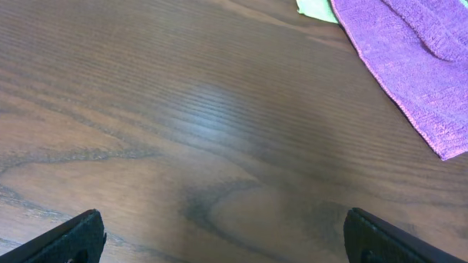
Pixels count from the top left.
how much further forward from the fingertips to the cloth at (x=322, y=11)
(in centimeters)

26.2

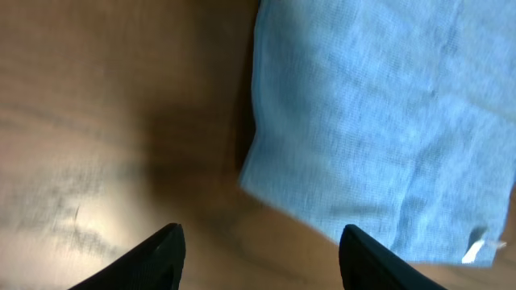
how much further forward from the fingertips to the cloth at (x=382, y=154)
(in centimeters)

9.9

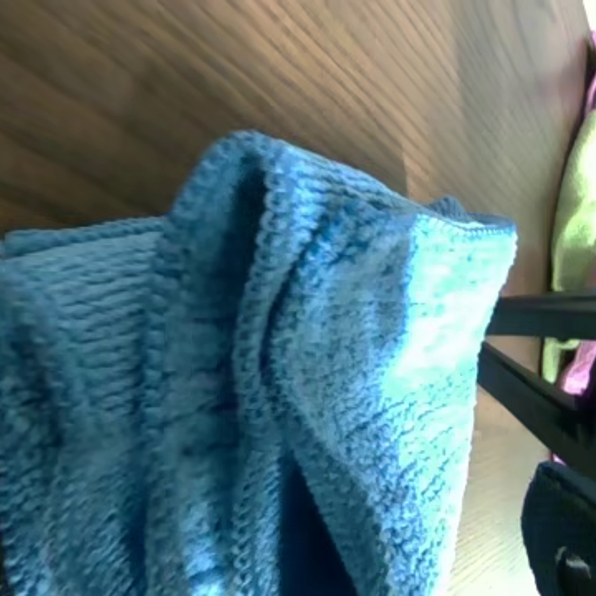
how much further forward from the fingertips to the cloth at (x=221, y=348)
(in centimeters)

0.6

